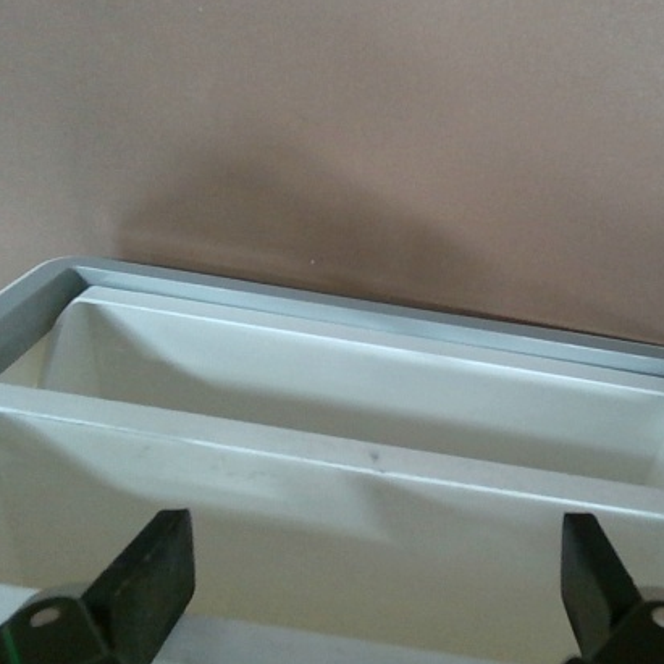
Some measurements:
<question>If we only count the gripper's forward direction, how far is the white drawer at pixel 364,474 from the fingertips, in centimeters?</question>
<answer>2.5 cm</answer>
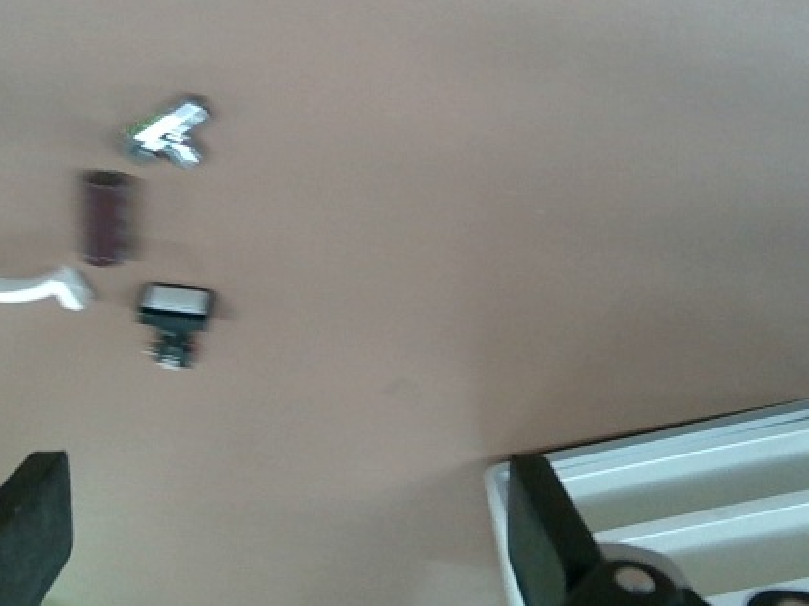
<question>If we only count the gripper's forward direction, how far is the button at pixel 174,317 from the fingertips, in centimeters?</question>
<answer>35.5 cm</answer>
